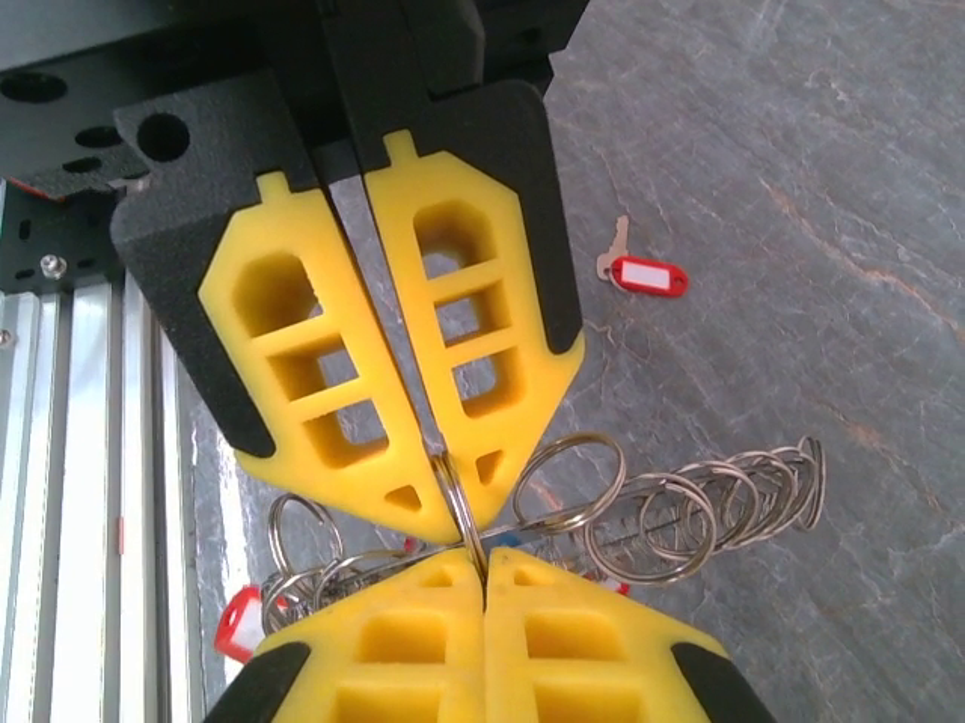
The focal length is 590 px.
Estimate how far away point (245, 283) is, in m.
0.083
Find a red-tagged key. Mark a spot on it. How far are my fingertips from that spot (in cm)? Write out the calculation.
Where the fingertips would meet: pixel (490, 578), depth ~ 9.3 cm
Red-tagged key: pixel (635, 274), depth ~ 36.1 cm
Forward = object depth - fingertip depth = 36.1 - 9.3 = 26.8 cm
Right of the fingertips ~ 9.0 cm
Down from the fingertips ~ -8.5 cm
Straight-line distance = sqrt(forward**2 + right**2 + down**2) = sqrt(26.8**2 + 9.0**2 + (-8.5)**2) = 29.5 cm
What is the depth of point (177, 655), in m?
0.271
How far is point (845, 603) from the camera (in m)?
0.285
